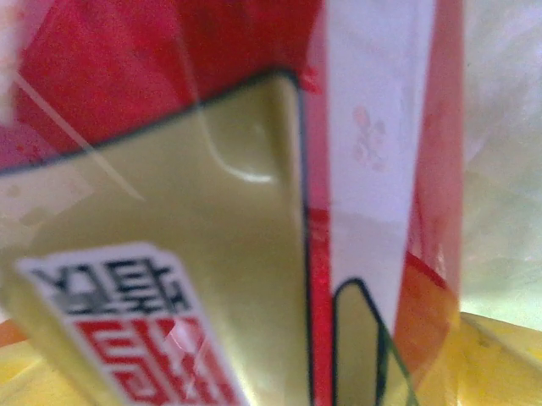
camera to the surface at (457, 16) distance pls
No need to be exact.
From the viewpoint of this photo, the surface at (457, 16) is 0.07 meters away.
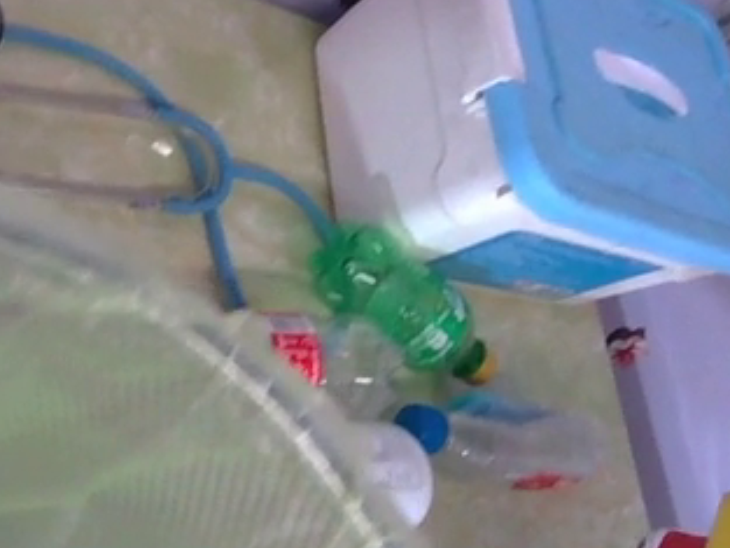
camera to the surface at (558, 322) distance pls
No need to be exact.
From the viewpoint of this photo, the surface at (558, 322) is 0.81 meters away.
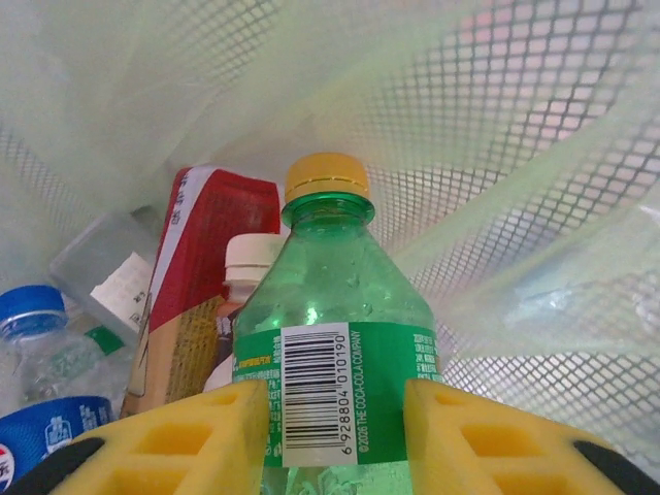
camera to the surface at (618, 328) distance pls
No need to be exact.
From the viewpoint of this photo, the surface at (618, 328) is 0.09 meters away.
